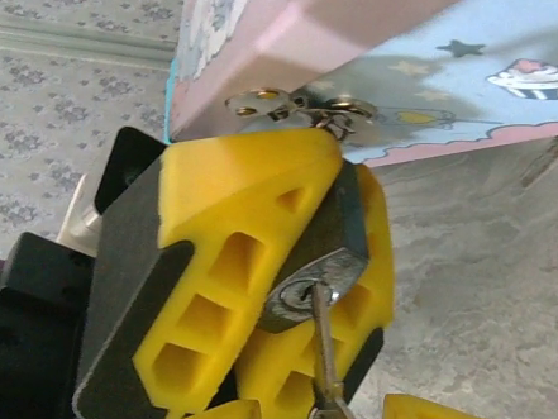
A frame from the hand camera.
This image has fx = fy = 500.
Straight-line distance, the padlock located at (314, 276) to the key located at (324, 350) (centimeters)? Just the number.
1.6

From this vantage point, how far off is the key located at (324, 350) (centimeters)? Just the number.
9.9

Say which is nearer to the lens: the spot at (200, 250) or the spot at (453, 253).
spot at (200, 250)

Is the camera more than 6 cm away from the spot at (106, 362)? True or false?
True.

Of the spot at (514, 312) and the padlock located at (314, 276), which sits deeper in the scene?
spot at (514, 312)

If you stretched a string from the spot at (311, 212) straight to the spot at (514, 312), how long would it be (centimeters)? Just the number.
7.9

